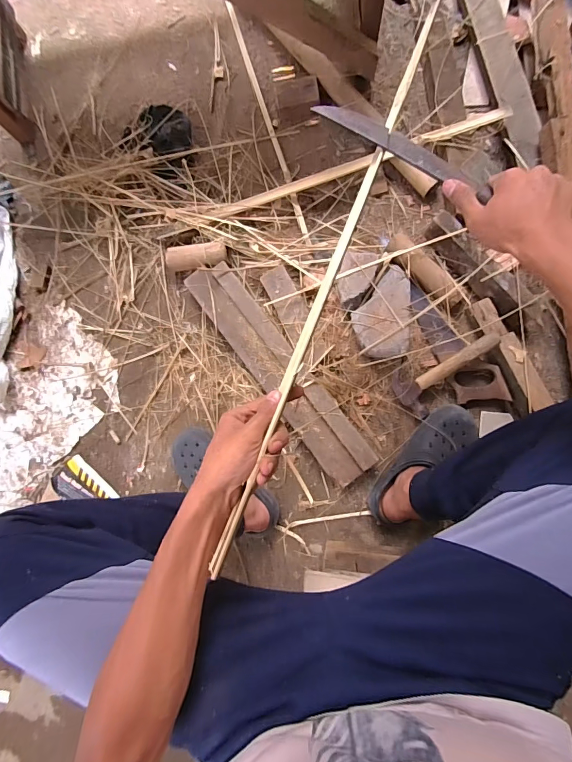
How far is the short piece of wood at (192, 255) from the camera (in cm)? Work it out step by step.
Edge pixels: (164, 261), (227, 253)
Actual span ~ 14.1 cm
Span in pixels = sqrt((227 - 164)**2 + (261 - 253)**2) = 64 px
Focal length ~ 380 px
Distance = focal length * actual span / span in pixels = 380 * 14.1 / 64 = 83.7 cm
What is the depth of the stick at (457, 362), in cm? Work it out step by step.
Edge pixels: (419, 386), (499, 336)
Actual span ~ 18.8 cm
Span in pixels = sqrt((499 - 419)**2 + (386 - 336)**2) = 94 px
Distance = focal length * actual span / span in pixels = 380 * 18.8 / 94 = 76.0 cm
